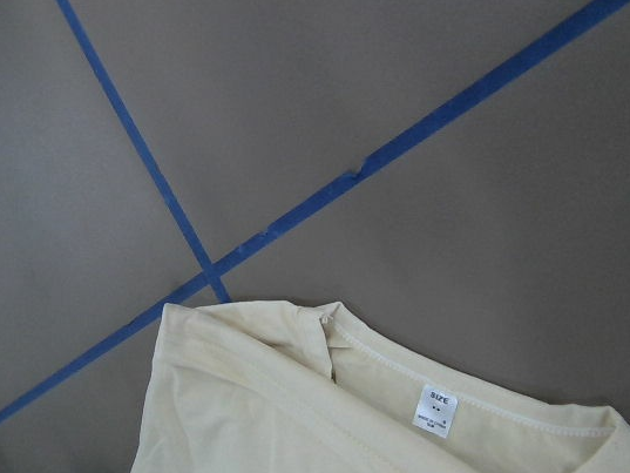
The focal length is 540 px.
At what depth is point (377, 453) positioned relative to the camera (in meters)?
0.328

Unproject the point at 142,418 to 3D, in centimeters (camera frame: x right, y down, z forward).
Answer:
(-13.1, 13.8, 40.7)

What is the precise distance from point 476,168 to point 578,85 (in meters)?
0.059

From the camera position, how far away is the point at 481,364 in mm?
296

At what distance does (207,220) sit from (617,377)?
253mm

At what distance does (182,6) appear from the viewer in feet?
1.152

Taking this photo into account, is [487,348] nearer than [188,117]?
Yes

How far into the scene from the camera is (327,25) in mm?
306

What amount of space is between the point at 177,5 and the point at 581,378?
32.4 cm

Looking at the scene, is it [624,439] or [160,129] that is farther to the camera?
[160,129]

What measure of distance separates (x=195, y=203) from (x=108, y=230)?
90 millimetres

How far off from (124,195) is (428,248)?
228 millimetres

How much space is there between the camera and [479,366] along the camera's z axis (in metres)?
0.297

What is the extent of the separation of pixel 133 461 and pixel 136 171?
0.236 m

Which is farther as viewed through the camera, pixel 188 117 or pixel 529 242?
pixel 188 117

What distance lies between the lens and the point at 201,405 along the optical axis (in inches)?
15.08

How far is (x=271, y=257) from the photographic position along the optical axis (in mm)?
344

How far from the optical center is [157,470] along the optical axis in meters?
0.407

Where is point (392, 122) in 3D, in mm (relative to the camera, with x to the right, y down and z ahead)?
(42, -62, 297)

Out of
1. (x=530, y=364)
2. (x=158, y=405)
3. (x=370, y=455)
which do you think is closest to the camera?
(x=530, y=364)

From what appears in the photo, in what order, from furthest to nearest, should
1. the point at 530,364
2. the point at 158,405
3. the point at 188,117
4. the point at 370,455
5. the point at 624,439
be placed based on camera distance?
the point at 158,405
the point at 188,117
the point at 370,455
the point at 530,364
the point at 624,439

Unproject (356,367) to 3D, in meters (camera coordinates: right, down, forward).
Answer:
(0.024, 0.079, 0.326)

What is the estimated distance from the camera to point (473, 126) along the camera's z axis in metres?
0.278
